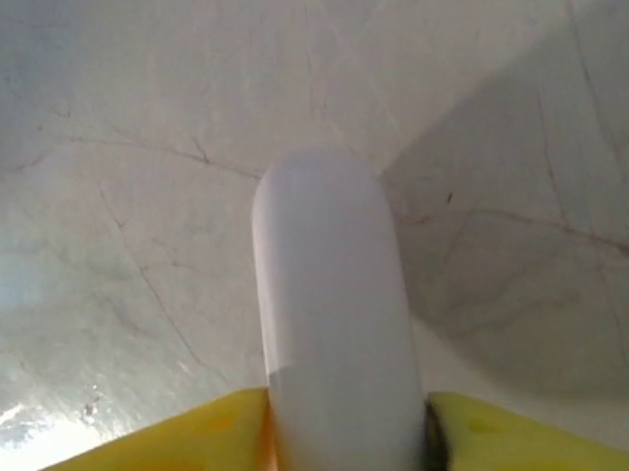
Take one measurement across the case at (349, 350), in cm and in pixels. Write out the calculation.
Real size ~ 2.1 cm
Endpoints: (265, 362), (414, 341)
Apparent size = sqrt((414 - 265)**2 + (362 - 341)**2) = 150 px
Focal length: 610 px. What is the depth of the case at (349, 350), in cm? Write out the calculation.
Distance from the camera = focal length * real size / apparent size = 610 * 2.1 / 150 = 8.5 cm
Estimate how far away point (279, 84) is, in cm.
13.4
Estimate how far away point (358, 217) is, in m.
0.087
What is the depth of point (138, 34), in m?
0.162
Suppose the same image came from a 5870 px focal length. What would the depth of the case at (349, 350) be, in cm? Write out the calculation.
Distance from the camera = focal length * real size / apparent size = 5870 * 2.1 / 150 = 82.2 cm
